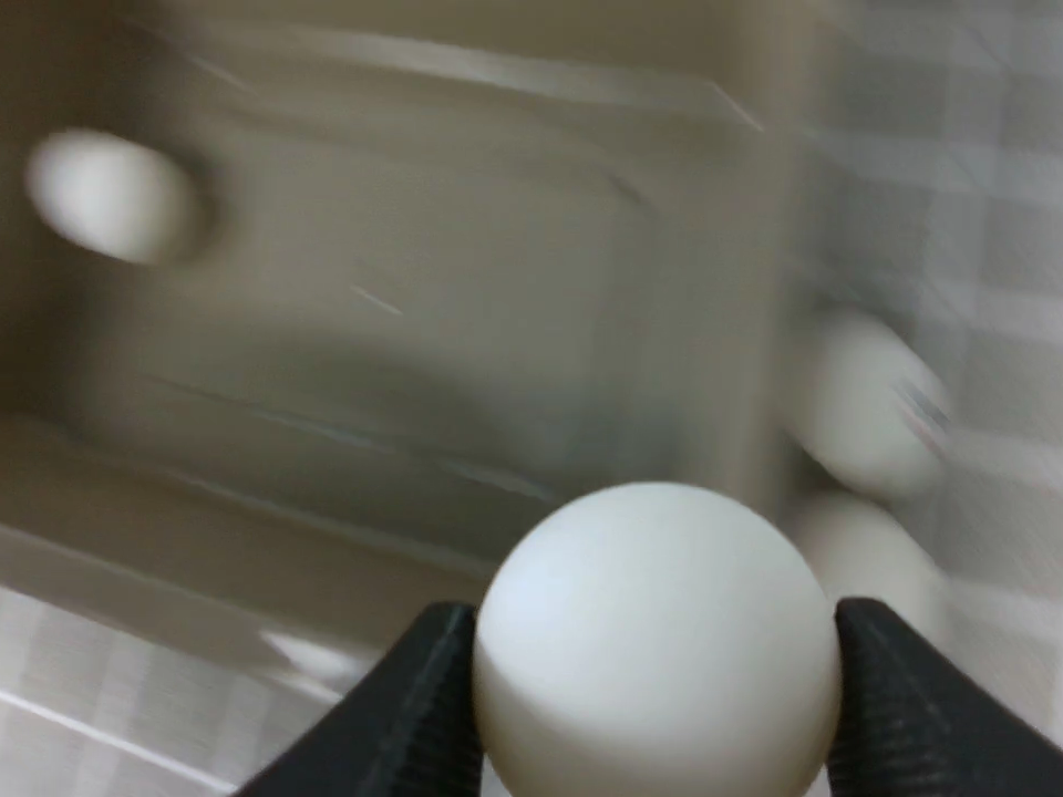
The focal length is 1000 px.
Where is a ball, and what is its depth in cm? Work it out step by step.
Location: (659, 643)
Endpoints: (476, 640), (836, 640)
Apparent size = 836 - 476 = 360 px
True size ≈ 3.7 cm
Depth = focal length * true size / apparent size = 1000 * 3.7 / 360 = 10.3 cm
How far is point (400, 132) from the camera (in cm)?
36.5
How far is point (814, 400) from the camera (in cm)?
28.1
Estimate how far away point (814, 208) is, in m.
0.32
